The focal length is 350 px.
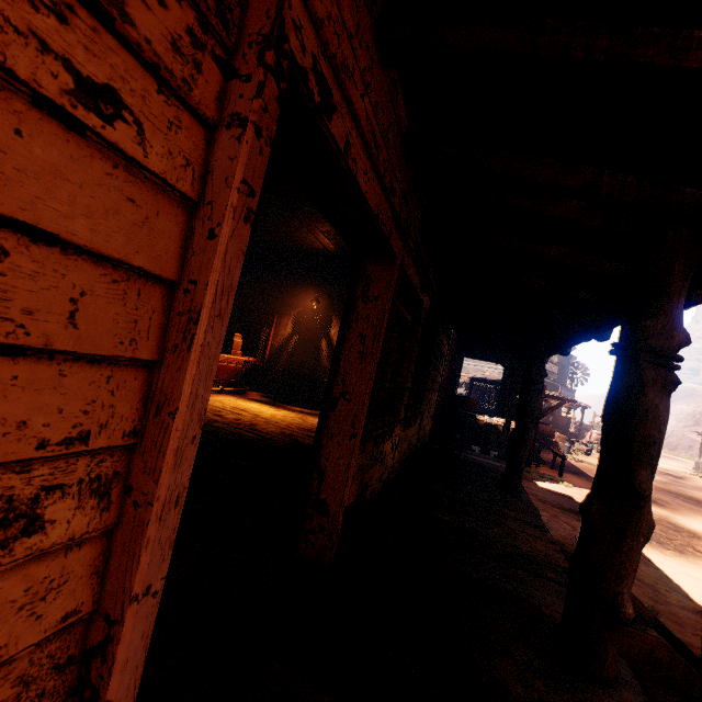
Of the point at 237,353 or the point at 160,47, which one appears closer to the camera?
the point at 160,47

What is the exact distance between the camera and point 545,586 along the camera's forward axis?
287 cm

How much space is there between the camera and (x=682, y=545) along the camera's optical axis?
8.39 m

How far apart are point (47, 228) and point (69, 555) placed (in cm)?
72

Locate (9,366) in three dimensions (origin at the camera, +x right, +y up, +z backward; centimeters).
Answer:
(-62, -3, -63)

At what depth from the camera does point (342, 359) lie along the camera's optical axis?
2502mm

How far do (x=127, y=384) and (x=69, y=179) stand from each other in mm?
449

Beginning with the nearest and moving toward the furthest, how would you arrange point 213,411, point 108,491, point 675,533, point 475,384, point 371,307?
point 108,491 < point 371,307 < point 213,411 < point 675,533 < point 475,384

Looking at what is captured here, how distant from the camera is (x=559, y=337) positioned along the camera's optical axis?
5.52 meters

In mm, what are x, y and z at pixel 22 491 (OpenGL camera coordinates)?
(-645, -277, -689)

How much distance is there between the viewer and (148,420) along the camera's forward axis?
90cm

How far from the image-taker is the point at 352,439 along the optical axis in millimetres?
2412

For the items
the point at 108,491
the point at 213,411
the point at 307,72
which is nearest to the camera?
the point at 108,491

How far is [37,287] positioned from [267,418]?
651cm

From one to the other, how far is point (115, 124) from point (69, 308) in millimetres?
381

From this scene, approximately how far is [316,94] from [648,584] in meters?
8.28

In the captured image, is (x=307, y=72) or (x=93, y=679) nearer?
(x=93, y=679)

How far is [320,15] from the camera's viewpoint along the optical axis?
1.27m

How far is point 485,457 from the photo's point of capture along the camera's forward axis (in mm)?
8258

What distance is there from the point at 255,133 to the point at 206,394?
0.70 metres

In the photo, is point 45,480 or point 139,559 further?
point 139,559

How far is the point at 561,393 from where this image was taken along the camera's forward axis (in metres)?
27.9

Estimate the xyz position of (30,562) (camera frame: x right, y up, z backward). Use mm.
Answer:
(-669, -440, -731)
